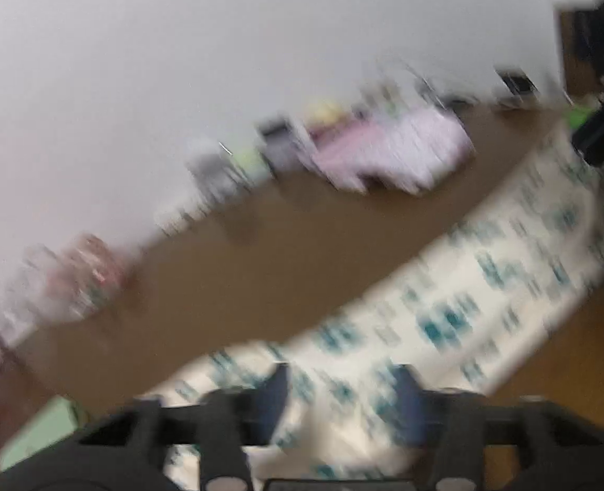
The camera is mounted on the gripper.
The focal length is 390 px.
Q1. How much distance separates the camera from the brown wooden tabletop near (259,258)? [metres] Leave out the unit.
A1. 0.489

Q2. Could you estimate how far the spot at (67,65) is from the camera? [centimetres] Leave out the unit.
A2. 62.9

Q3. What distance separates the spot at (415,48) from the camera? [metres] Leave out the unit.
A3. 0.850

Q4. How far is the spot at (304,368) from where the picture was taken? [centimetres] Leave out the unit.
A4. 28.8

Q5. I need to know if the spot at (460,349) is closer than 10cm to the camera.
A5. No

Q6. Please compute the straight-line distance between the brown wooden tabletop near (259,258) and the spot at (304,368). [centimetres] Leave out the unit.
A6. 22.2

